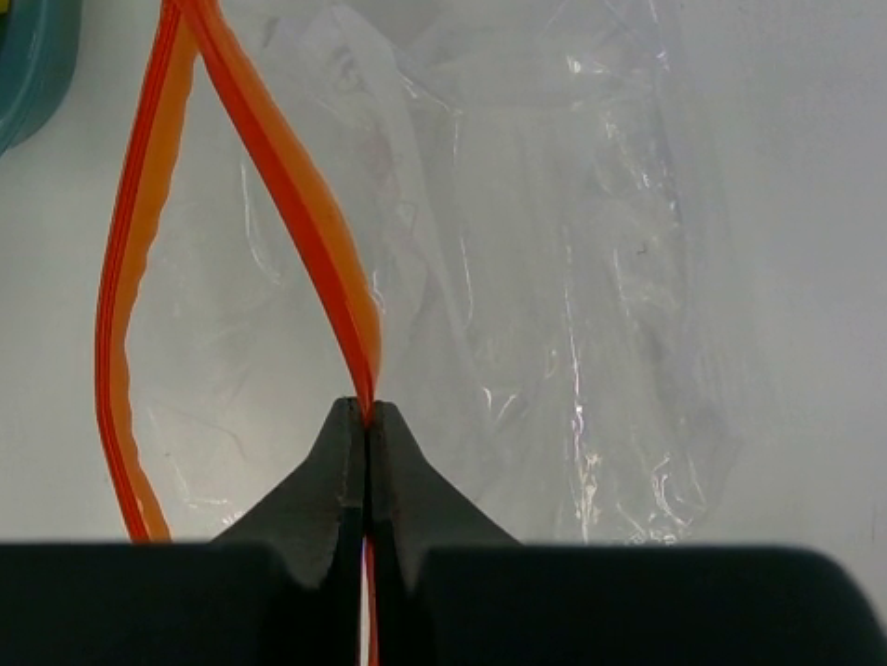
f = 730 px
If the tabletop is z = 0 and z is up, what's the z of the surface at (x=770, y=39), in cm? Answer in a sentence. Its height is 0.0 cm.
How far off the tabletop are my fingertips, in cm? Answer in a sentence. I'd estimate 18.1 cm.
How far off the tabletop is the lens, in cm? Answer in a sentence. The camera is at 32.8 cm.
